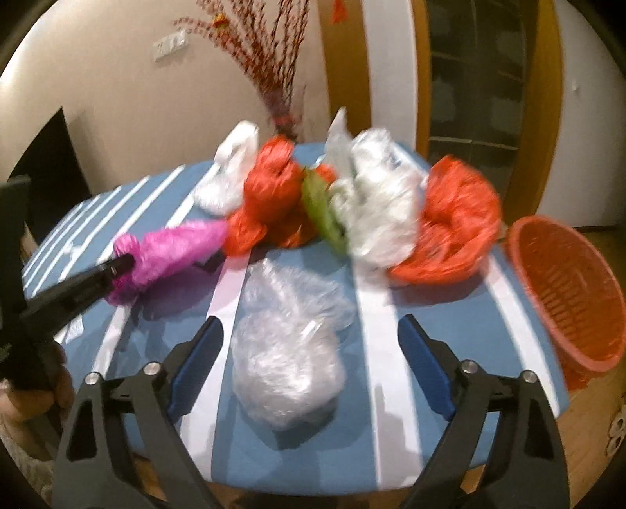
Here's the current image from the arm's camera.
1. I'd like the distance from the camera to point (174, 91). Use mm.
Maybe 705 mm.
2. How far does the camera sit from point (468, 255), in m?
Approximately 0.181 m.
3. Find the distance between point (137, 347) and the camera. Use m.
It's 0.172 m away.
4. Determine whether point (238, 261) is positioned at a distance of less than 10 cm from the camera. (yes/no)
No
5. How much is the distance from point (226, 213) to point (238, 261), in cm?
Best guess: 8.1 cm.
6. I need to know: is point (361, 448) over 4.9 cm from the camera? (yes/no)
Yes
